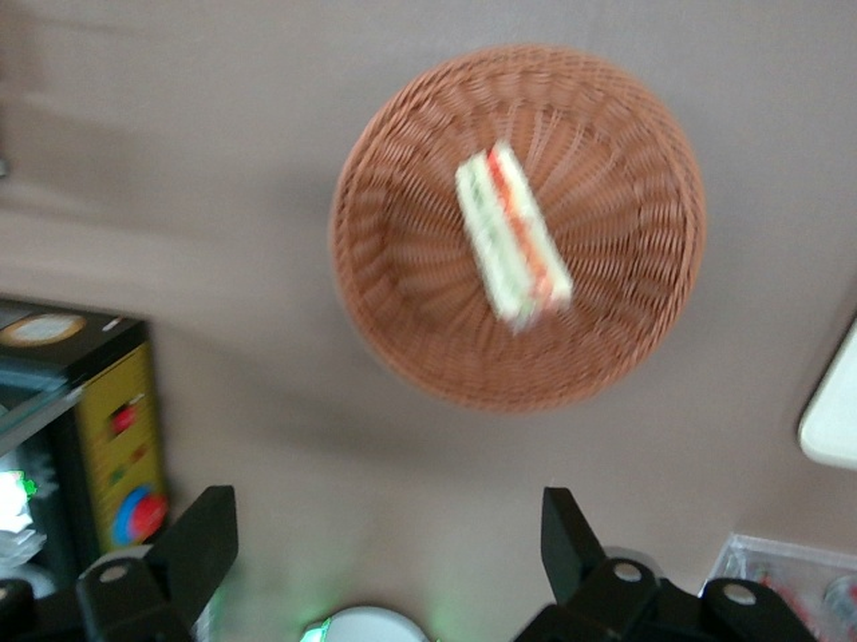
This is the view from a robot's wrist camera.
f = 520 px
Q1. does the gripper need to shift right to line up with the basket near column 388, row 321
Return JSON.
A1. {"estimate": false}

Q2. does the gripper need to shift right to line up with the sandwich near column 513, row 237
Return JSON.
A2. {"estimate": true}

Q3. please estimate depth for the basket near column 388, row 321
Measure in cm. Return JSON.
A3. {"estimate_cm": 46.9}

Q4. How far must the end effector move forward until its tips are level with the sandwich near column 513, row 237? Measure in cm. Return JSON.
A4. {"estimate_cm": 22.4}

